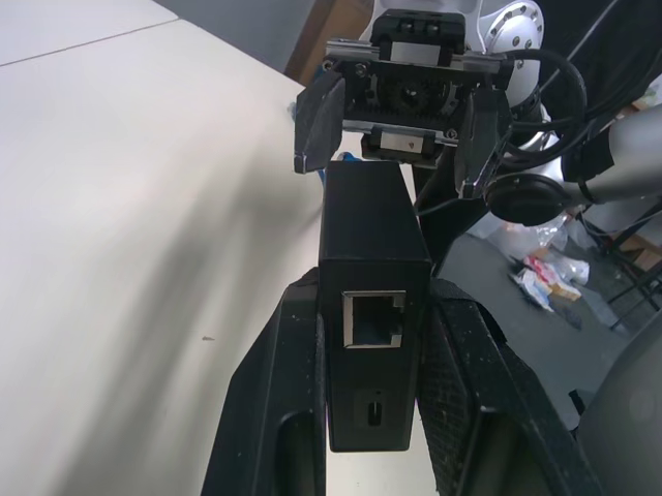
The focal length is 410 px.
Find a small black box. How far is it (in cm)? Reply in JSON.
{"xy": [375, 266], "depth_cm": 7.4}
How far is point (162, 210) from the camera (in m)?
0.31
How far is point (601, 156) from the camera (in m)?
0.31
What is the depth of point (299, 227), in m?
0.38
